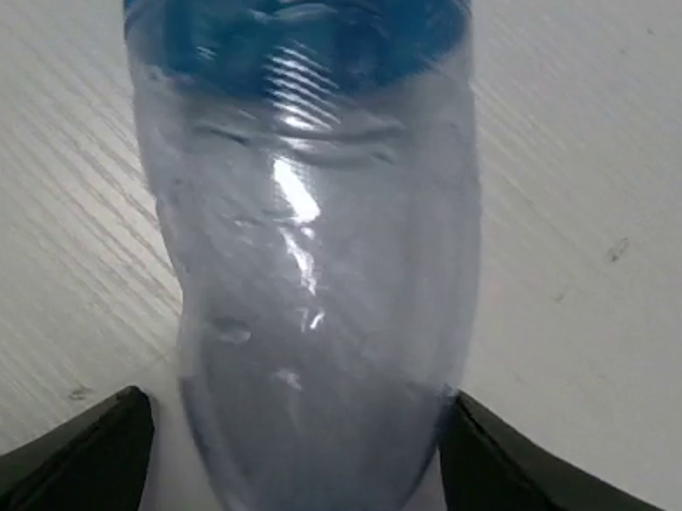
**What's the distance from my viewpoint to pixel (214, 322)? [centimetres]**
It's roughly 13.5 centimetres from the lens.

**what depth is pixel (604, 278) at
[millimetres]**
About 165 millimetres.

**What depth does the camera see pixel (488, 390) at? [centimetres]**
It's about 15.9 centimetres away.

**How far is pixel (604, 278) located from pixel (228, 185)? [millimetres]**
Estimated: 92 millimetres.

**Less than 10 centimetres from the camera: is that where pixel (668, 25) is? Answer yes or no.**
no

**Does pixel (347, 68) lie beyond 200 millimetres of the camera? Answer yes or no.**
no

